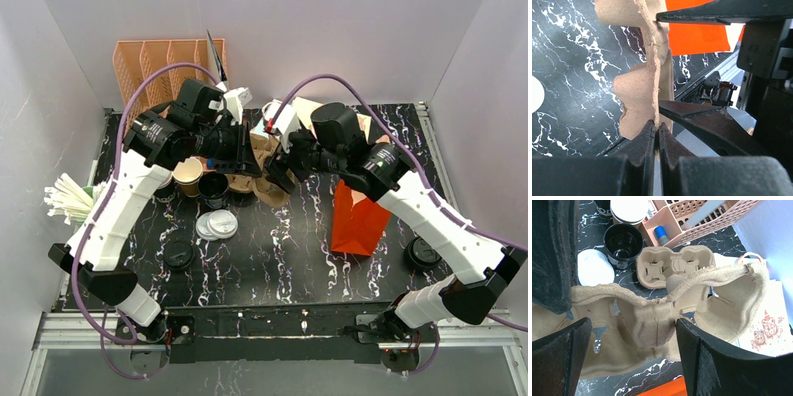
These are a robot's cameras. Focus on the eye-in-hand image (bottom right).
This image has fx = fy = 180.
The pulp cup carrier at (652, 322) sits 20 mm from the gripper's fingertips.
